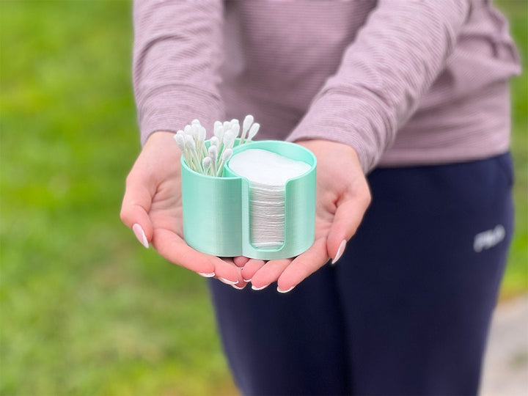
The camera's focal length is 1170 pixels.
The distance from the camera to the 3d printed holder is 837 millimetres.
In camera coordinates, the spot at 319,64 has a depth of 969 millimetres.
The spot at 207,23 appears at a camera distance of 941 millimetres.
